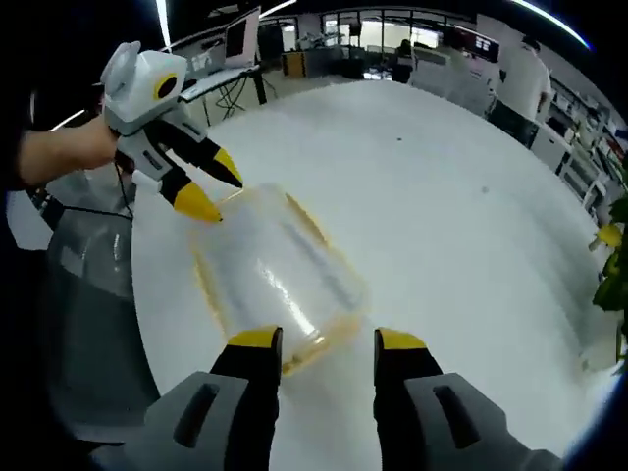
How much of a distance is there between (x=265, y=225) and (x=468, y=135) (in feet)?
1.965

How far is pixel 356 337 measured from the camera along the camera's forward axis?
189mm

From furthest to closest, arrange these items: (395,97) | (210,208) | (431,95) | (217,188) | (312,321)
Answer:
(431,95) > (395,97) > (217,188) > (312,321) > (210,208)

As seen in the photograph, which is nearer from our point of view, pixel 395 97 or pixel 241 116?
pixel 241 116

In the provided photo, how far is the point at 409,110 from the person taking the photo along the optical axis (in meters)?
0.522

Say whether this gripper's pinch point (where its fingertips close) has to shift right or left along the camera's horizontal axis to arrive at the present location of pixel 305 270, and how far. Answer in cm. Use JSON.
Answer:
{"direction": "left", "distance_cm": 2.9}

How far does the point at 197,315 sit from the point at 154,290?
3.84 inches

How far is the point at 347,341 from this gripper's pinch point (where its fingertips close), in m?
0.076

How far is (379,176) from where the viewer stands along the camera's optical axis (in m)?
0.323

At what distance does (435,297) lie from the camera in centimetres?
20.4

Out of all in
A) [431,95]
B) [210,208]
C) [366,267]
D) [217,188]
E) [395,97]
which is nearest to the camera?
[210,208]

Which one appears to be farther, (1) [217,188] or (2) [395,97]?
(2) [395,97]

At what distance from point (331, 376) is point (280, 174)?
0.308 m

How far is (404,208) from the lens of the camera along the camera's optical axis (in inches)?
11.03

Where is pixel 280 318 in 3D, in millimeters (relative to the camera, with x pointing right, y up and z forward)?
(-43, -83, 204)

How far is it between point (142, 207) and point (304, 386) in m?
0.476

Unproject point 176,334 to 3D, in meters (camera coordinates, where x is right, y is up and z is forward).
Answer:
(-0.179, -0.117, 0.191)

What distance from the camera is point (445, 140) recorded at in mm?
406

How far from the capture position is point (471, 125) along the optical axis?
497mm

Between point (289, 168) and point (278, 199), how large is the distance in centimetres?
8.0

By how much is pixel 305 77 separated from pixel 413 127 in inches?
181.18

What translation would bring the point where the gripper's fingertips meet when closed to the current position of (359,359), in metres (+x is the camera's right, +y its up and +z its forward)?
(0.026, -0.061, 0.048)

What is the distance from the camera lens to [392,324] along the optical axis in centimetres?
19.3

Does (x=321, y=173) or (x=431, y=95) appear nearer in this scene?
(x=321, y=173)

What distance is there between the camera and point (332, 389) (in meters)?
0.160

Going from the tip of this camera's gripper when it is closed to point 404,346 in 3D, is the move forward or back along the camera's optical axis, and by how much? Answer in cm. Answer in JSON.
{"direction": "back", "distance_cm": 4.7}

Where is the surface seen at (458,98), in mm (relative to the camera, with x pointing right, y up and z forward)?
(834, 855, 837)
